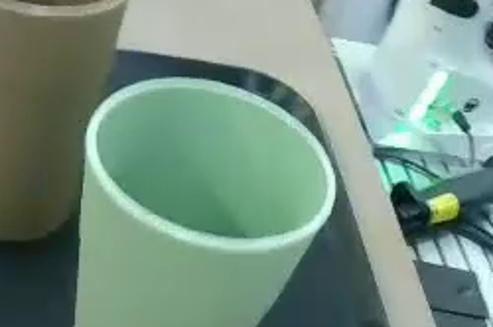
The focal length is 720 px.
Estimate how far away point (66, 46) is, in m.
0.30
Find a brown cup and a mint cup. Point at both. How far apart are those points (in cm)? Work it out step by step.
Brown cup: at (32, 79), depth ≈ 30.6 cm
Mint cup: at (196, 257), depth ≈ 20.9 cm
Offset across the image ≈ 9.8 cm
Depth offset = 30.6 − 20.9 = 9.7 cm
Total distance = √(offset across the image² + depth offset²) = √(9.8² + 9.7²) = 13.8 cm
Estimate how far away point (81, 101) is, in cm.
33.2
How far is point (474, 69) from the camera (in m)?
0.81
